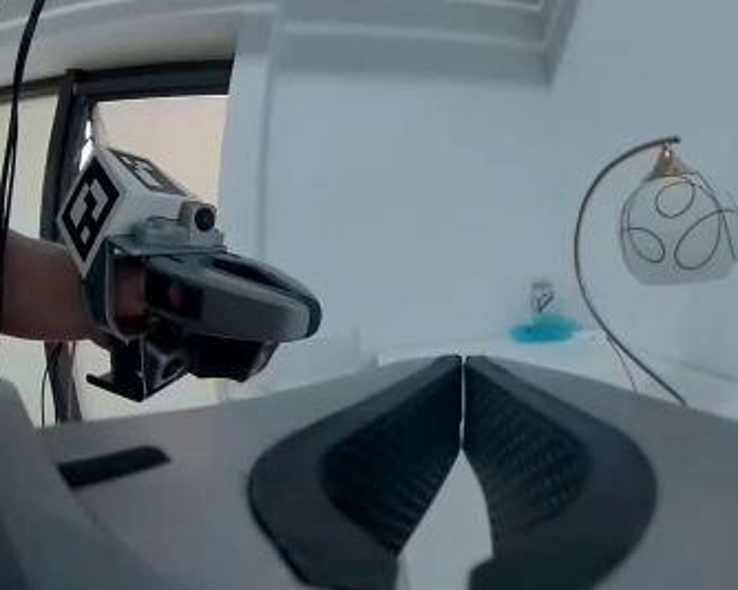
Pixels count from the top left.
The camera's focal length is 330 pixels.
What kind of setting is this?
It is an indoor room with pale walls and a dark-framed opening on the left.
Range to pixel [186, 3]?
773 mm.
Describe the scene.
Two dark, textured gripper jaws meet at the bottom of the view, in a room with pale walls. On the left, a person's arm holds another gripper device with black-and-white square markers on it. On the right is a lamp with a curved stem and a rounded white shade, near a bright blue item on a white surface.
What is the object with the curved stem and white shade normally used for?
It is a lamp, used for giving light.
camera to the lamp at [672, 235] distance pls
209 mm.
Pixel [191, 173] vs pixel [730, 67], which is nearer the lens?
Pixel [730, 67].
What's the distance to pixel [544, 60] from the camera position?
810 mm.
